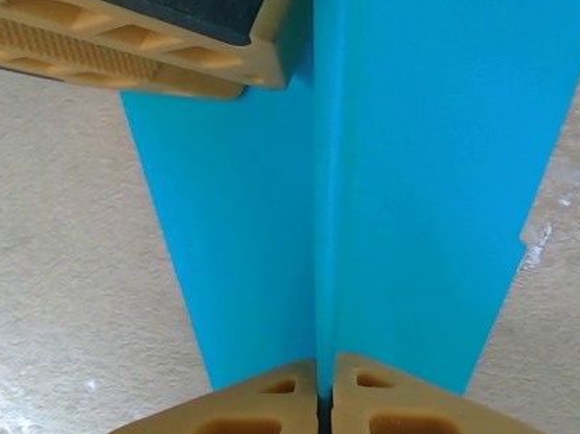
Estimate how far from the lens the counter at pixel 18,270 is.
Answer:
around 12.1 centimetres
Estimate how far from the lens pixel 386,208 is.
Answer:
around 11.1 centimetres
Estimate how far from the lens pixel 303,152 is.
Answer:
around 11.5 centimetres
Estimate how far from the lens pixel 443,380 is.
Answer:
around 11.0 centimetres
